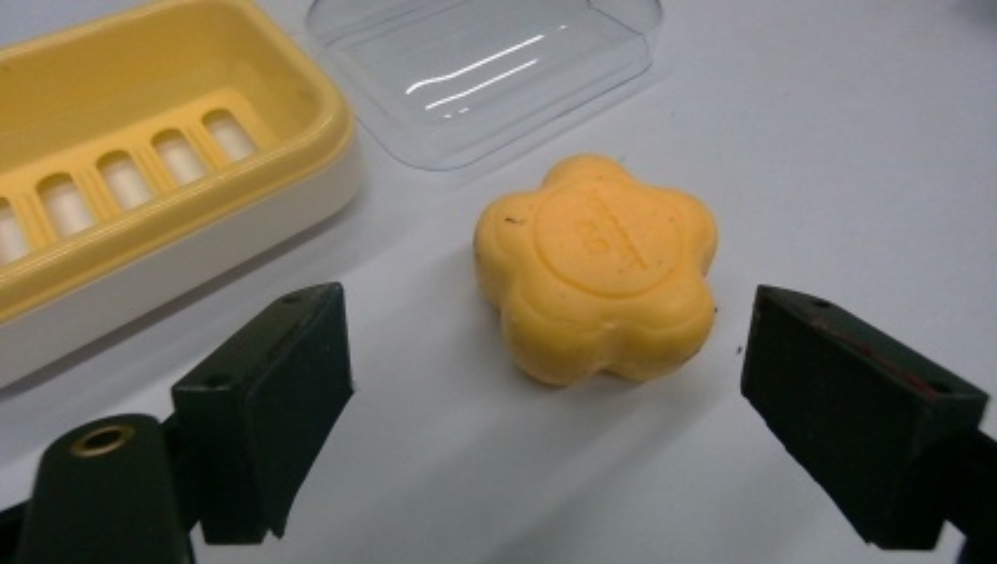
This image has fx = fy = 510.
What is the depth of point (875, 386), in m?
0.067
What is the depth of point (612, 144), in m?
0.193
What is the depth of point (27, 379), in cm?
13.5
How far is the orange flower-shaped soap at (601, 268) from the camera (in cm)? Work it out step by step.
Actual span ≈ 5.9 cm
Edges: (477, 277), (710, 262)
Span in the image = √((710 - 477)² + (277 - 262)²) = 233 px
Depth = focal length · actual span / span in the image = 510 · 5.9 / 233 = 12.9 cm
